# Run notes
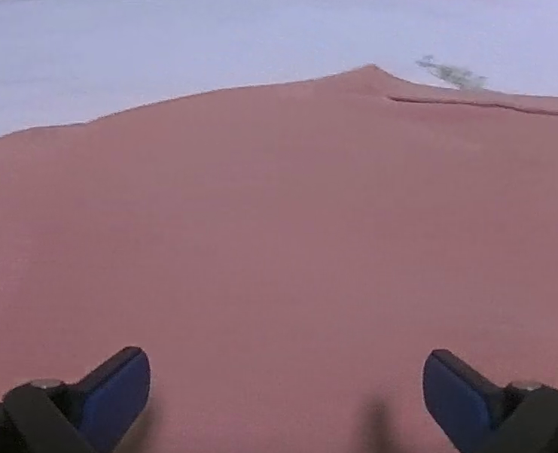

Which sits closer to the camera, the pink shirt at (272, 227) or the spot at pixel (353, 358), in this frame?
the spot at pixel (353, 358)
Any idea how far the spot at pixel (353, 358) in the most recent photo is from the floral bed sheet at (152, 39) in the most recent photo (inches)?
12 inches
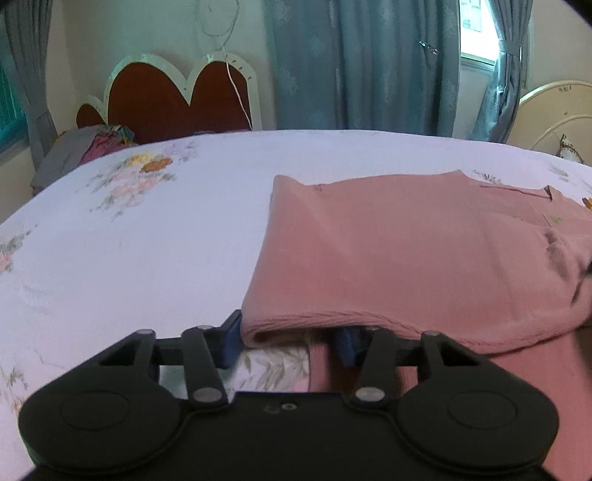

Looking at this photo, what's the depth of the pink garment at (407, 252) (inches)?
7 inches
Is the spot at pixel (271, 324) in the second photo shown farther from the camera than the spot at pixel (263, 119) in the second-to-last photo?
no
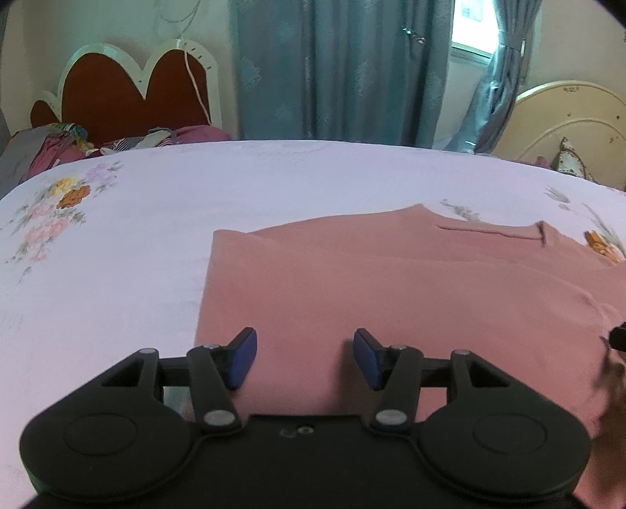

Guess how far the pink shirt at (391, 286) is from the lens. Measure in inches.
8 inches
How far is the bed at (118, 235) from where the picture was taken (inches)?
10 inches
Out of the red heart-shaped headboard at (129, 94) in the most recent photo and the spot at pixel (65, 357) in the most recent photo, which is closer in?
the spot at pixel (65, 357) in the most recent photo
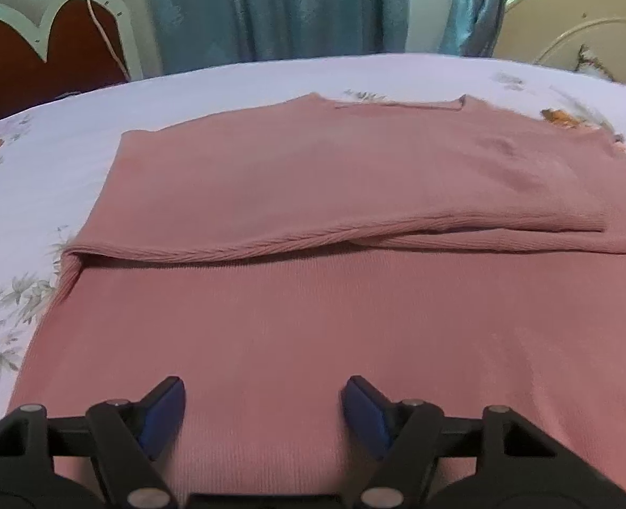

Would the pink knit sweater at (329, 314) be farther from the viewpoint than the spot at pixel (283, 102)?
no
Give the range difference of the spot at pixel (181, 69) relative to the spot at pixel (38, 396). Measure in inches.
43 inches
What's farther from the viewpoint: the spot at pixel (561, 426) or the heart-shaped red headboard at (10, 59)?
the heart-shaped red headboard at (10, 59)
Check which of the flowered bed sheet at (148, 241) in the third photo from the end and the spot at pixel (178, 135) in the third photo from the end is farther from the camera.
the spot at pixel (178, 135) in the third photo from the end
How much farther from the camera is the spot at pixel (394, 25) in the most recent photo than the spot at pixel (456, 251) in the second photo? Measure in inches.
37 inches
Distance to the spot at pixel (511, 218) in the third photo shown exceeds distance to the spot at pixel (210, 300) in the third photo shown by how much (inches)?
4 inches
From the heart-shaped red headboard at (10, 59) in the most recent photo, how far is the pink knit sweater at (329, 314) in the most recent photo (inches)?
67 inches
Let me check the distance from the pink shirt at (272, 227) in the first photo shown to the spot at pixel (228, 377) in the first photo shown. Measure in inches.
3 inches
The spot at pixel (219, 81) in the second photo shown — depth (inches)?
45 inches
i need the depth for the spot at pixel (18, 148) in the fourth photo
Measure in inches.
15 inches
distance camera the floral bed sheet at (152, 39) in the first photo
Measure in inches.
16 inches
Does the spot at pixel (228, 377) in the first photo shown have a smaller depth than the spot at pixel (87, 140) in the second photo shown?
yes
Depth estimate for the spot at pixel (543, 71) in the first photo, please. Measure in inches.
14 inches
